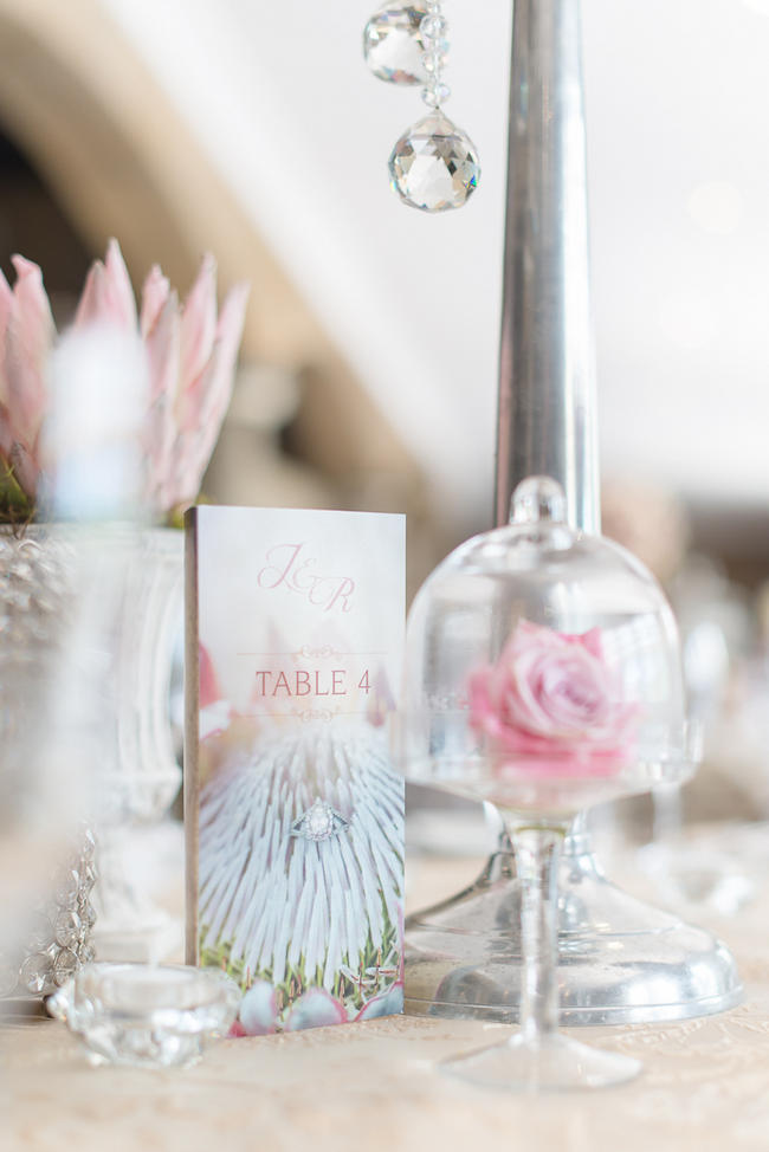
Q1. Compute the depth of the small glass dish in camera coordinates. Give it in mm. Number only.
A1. 642

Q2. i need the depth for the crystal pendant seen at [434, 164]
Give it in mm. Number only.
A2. 788

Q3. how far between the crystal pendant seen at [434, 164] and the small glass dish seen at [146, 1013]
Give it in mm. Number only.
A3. 387

